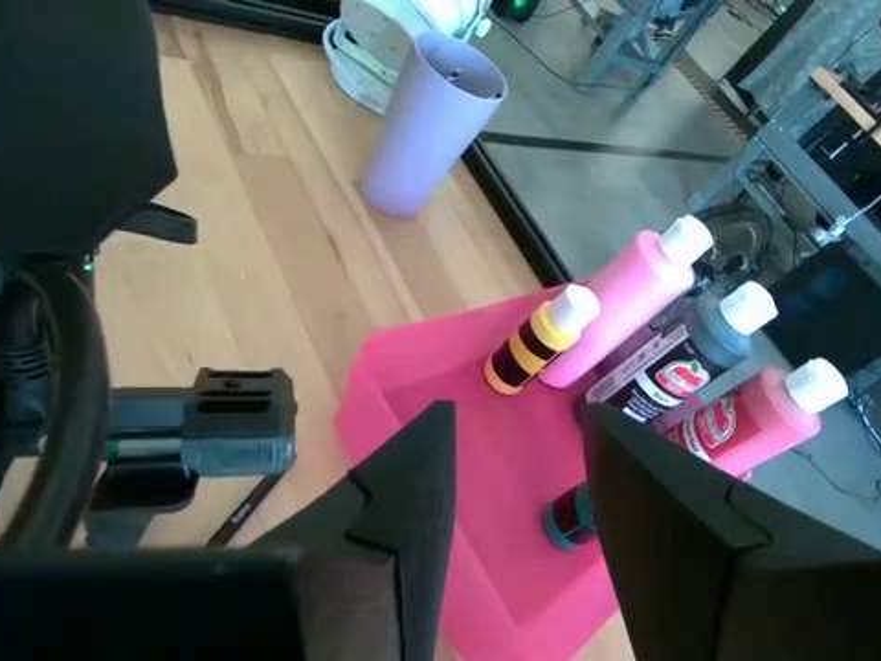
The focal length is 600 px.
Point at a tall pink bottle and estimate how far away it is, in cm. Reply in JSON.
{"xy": [646, 276], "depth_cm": 39.1}
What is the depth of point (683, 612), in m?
0.07
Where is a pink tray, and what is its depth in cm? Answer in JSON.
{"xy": [529, 590], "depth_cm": 35.7}
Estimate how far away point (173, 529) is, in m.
0.28
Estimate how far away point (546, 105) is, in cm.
301.1
